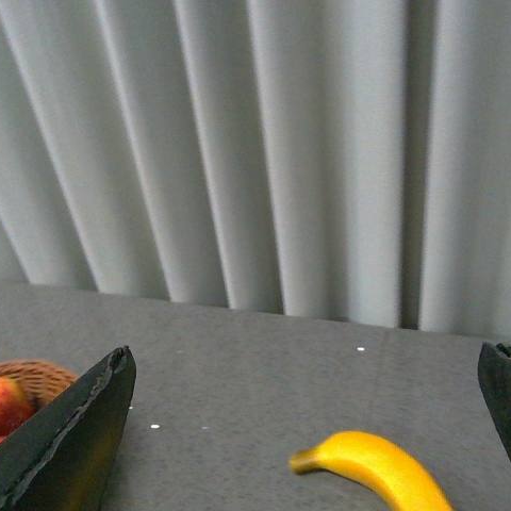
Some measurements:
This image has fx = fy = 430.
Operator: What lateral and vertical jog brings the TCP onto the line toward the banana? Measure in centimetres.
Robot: 7.3 to the right; 23.7 down
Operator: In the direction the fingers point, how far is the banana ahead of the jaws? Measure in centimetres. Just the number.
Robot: 13.9
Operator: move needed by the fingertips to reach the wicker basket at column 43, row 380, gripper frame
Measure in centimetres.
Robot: 23.1 to the left; 25.5 down; 23.8 forward
